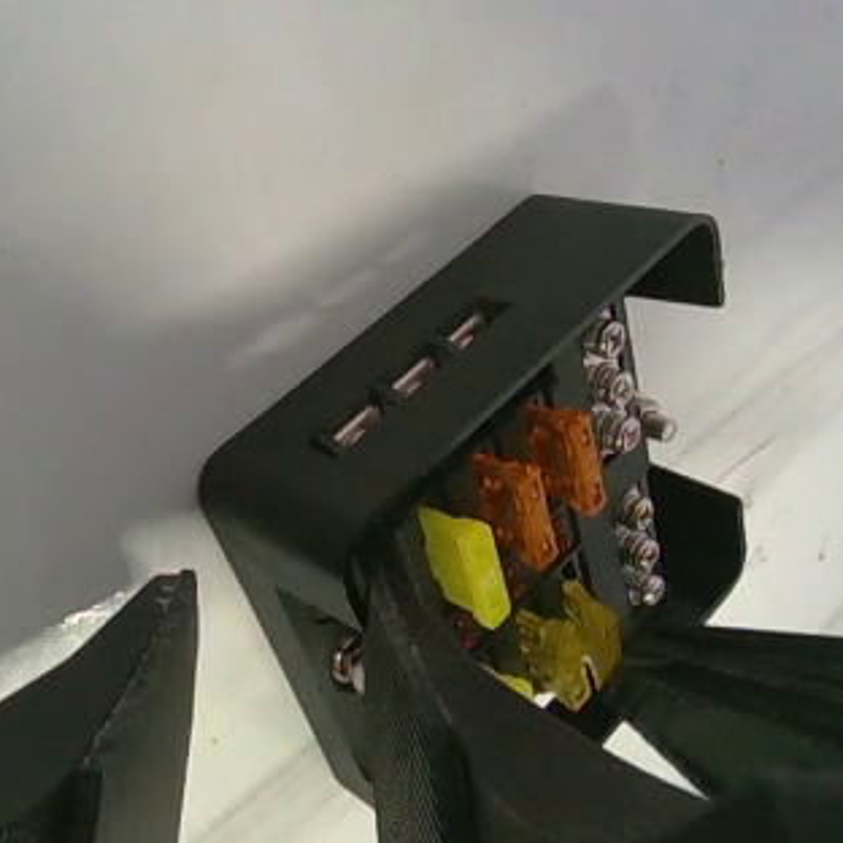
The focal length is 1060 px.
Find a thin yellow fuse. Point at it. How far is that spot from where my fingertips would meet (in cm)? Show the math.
Where the fingertips would meet: pixel (234, 585), depth ~ 15.0 cm
Thin yellow fuse: pixel (460, 549), depth ~ 14.4 cm
Forward = object depth - fingertip depth = 14.4 - 15.0 = -0.6 cm
Right of the fingertips ~ 3.1 cm
Down from the fingertips ~ -0.5 cm
Distance = sqrt(forward**2 + right**2 + down**2) = sqrt((-0.6)**2 + 3.1**2 + (-0.5)**2) = 3.2 cm
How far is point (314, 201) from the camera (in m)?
0.15
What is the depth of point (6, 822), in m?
0.06
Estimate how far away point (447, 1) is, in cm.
15.5
